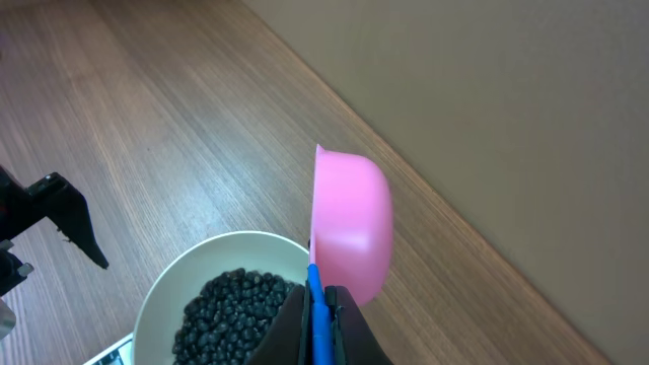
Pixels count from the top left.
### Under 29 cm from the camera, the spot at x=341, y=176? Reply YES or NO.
YES

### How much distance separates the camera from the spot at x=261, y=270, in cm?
34.3 cm

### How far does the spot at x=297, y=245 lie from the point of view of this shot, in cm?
30.7 cm

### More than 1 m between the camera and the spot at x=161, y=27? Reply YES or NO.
NO

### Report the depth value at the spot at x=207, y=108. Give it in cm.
53.1 cm

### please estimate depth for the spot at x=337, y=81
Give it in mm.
574 mm

